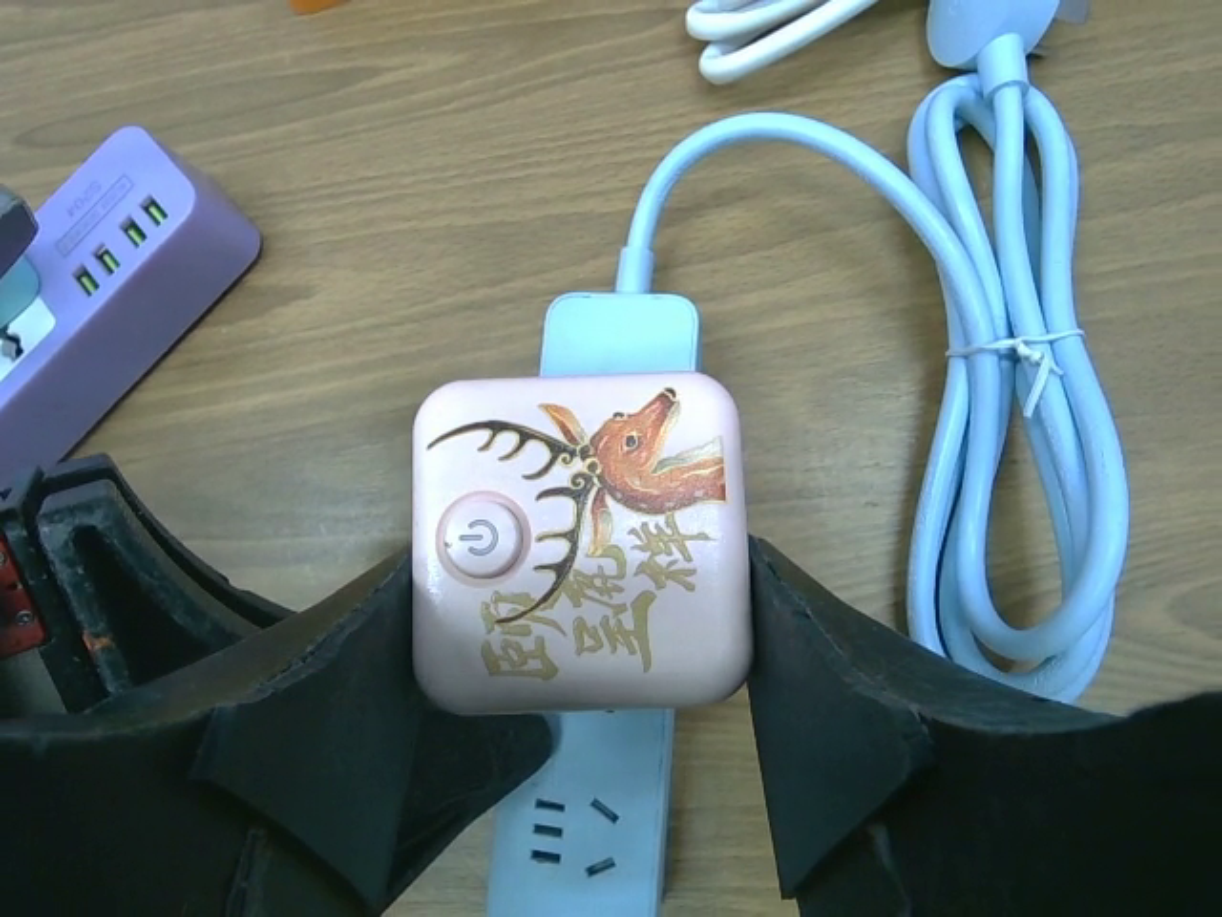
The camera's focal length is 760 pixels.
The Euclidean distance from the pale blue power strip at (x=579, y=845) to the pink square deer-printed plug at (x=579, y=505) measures 4.3 inches.
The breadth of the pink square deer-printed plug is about 2.2 inches.
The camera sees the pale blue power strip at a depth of 7.3 inches.
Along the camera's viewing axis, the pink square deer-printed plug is 4.8 inches out.
